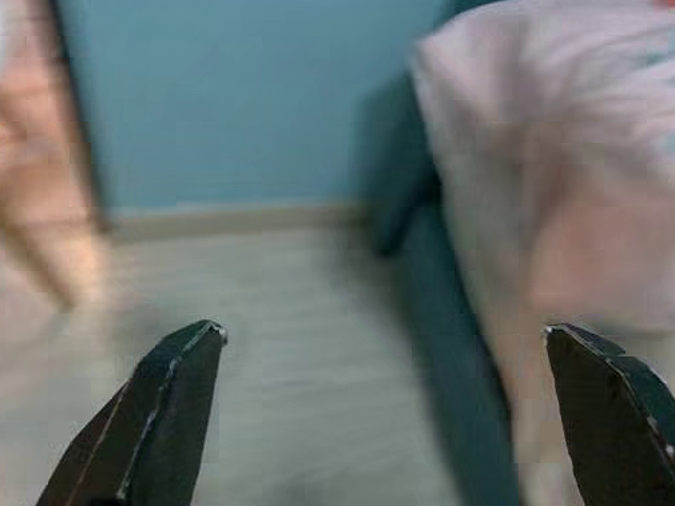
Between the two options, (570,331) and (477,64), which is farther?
(477,64)

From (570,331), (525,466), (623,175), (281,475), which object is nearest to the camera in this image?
(570,331)

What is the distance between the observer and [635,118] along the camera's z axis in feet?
1.368

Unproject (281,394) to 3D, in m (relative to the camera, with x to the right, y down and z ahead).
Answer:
(-0.088, 0.221, 0.849)

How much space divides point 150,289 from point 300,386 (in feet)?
1.001

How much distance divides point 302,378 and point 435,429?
0.224 m

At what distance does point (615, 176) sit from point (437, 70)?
9.65 inches

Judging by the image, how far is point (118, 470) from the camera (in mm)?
68

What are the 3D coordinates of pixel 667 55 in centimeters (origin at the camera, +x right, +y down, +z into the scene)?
(26.5, -15.9, 43.4)

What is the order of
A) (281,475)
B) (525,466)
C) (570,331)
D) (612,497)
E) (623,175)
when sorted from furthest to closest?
(281,475) → (525,466) → (623,175) → (570,331) → (612,497)

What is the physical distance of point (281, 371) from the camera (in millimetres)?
869

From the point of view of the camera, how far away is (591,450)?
3.50 inches

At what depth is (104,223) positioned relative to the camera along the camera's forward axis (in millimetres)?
929

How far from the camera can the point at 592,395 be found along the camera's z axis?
0.294ft

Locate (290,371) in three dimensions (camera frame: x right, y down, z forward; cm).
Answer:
(-7.5, 19.0, 87.1)

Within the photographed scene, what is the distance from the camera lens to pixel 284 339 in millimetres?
903

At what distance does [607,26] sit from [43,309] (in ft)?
2.851

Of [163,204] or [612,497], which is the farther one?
[163,204]

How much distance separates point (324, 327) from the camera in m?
0.928

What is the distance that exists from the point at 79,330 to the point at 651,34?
0.846 meters

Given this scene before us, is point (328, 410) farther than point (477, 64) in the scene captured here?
Yes

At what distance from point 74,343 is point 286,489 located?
398mm

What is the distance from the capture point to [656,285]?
403mm
